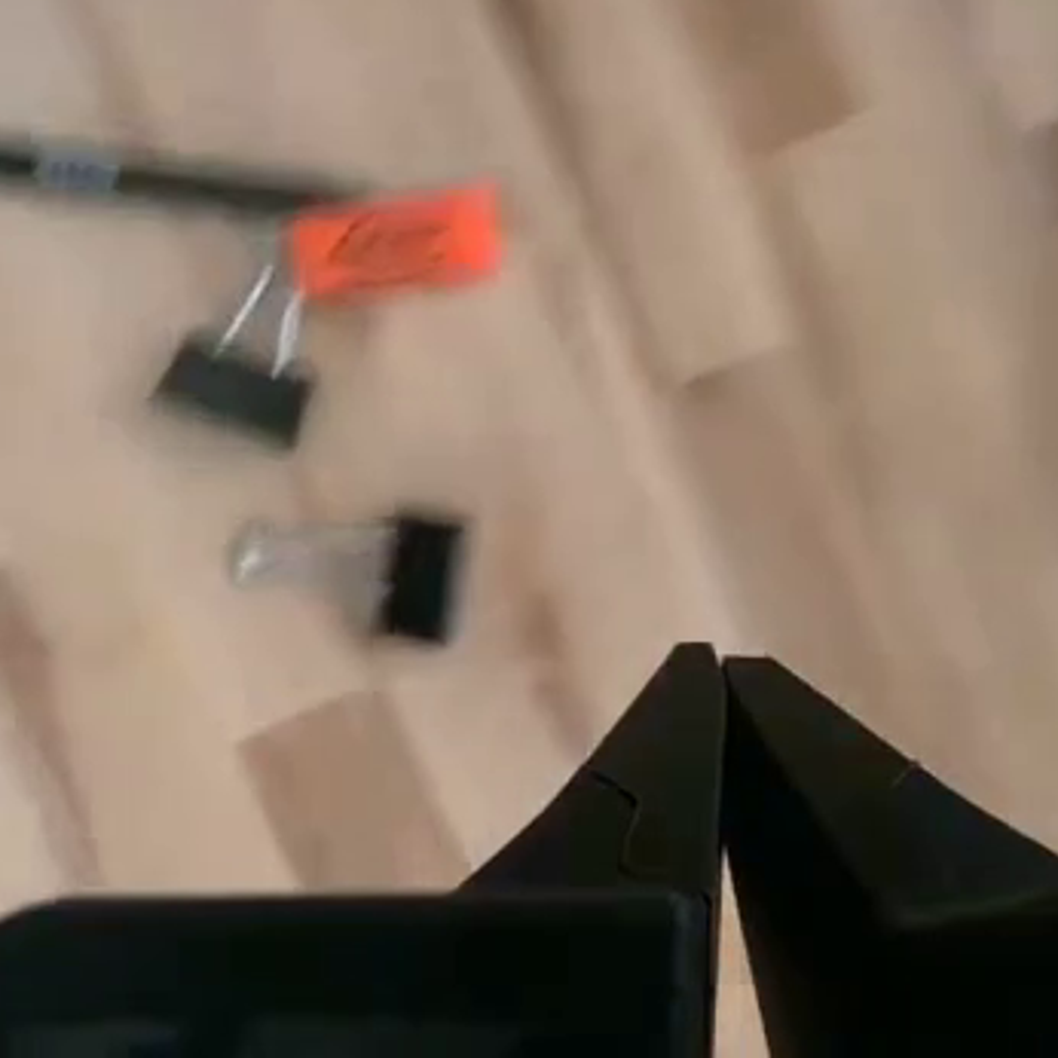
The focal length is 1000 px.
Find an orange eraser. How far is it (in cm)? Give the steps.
Position in the image: (395, 243)
Endpoints: (289, 256), (498, 230)
Size in pixels = sqrt((498 - 289)^2 + (256 - 230)^2) = 211 px
Physical size: about 5.2 cm
Distance = focal length * physical size / size in pixels = 1000 * 5.2 / 211 = 24.6 cm
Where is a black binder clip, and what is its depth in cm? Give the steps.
Position in the image: (383, 567)
Endpoints: (230, 549), (457, 582)
Size in pixels = sqrt((457 - 230)^2 + (582 - 549)^2) = 229 px
Physical size: about 5.7 cm
Distance = focal length * physical size / size in pixels = 1000 * 5.7 / 229 = 24.9 cm
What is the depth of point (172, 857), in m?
0.248
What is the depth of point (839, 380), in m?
0.270
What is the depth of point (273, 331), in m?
0.245
